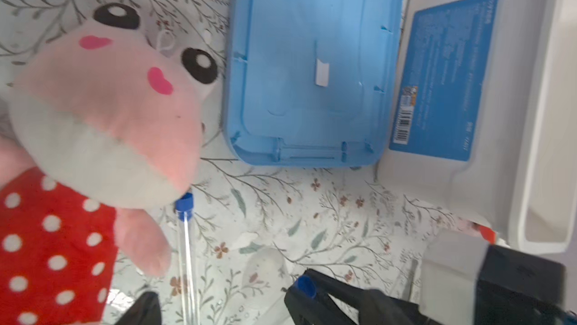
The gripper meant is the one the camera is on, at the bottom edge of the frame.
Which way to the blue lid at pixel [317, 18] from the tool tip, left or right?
Right.
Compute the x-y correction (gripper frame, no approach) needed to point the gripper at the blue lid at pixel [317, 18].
Right 0.061 meters, up 0.043 meters.
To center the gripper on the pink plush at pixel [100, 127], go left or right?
Left.
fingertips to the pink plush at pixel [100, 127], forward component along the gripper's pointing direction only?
0.078 meters.
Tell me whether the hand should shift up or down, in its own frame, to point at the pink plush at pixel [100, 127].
Up.
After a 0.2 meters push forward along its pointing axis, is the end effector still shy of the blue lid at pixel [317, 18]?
Yes.
